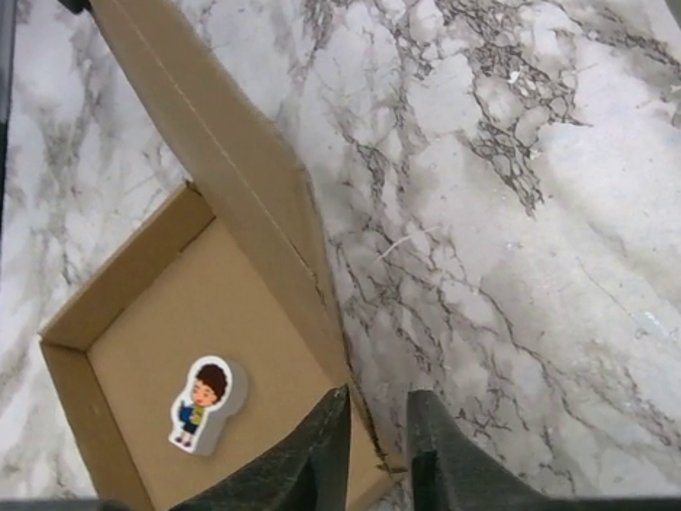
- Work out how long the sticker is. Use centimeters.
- 5.0 centimeters.
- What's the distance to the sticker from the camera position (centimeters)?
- 29.3 centimeters.
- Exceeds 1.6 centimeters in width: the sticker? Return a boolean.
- True
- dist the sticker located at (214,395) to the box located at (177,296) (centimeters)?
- 8.1 centimeters.
